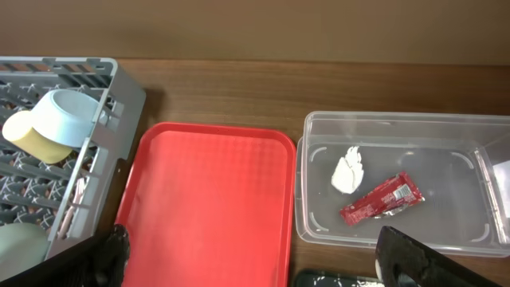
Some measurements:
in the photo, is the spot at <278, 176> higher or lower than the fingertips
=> higher
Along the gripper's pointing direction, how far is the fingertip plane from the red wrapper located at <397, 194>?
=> 27.2 cm
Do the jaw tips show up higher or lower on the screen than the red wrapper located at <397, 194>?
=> lower
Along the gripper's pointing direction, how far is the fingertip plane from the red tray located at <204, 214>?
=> 28.3 cm
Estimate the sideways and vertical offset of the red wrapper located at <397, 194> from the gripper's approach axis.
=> right by 23.1 cm; down by 17.6 cm
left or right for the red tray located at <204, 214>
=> left
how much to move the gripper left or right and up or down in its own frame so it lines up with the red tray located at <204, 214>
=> left by 8.5 cm; down by 22.9 cm
